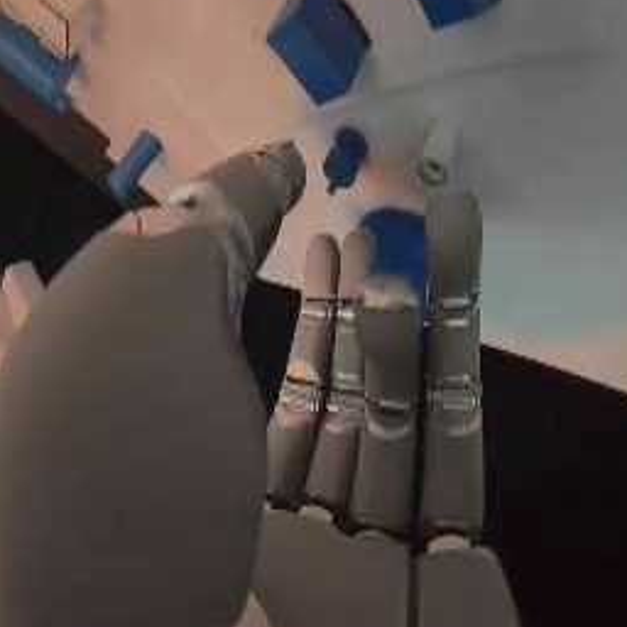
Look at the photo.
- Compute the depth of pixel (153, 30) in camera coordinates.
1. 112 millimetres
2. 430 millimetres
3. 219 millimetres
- 1. 112 millimetres
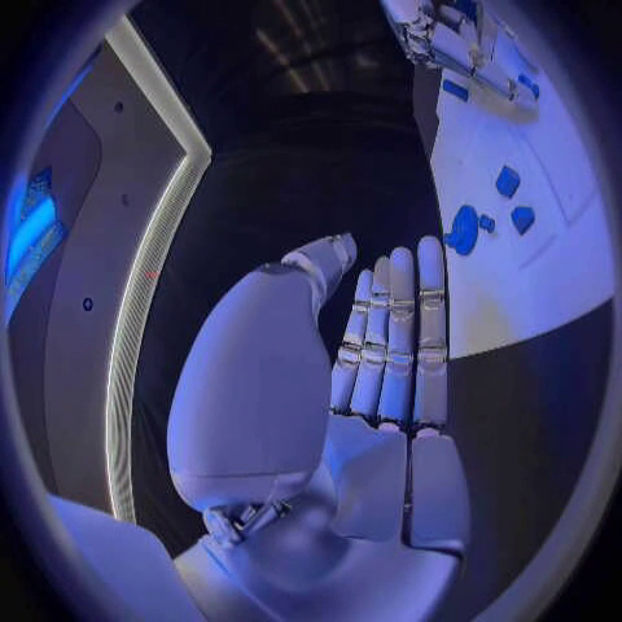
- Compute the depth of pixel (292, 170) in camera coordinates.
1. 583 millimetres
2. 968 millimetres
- 2. 968 millimetres
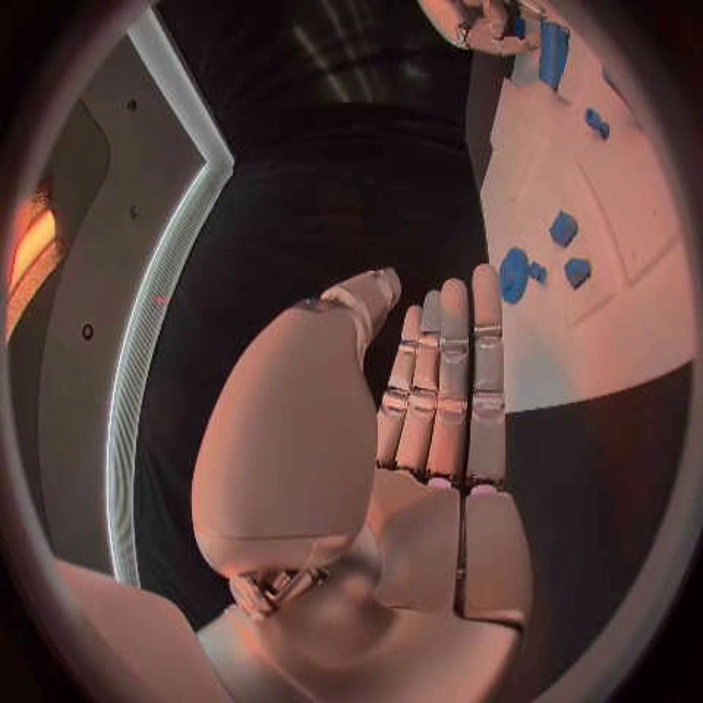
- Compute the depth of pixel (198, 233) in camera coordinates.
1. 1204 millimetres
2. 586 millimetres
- 1. 1204 millimetres
